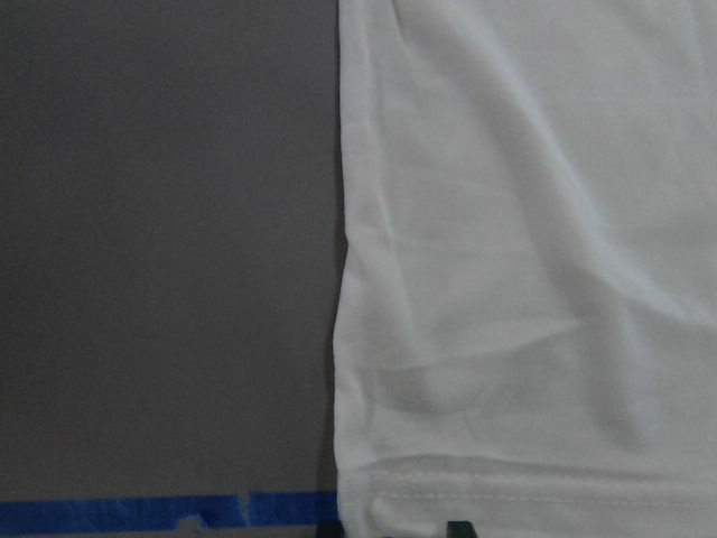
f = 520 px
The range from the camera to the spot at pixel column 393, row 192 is 15.8 cm.
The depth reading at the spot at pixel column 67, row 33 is 15.1 cm.
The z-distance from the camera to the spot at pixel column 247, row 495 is 15.7 cm.
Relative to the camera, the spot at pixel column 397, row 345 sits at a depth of 15.8 cm.
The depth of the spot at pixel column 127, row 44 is 15.2 cm.
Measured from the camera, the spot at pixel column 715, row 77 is 16.4 cm away.
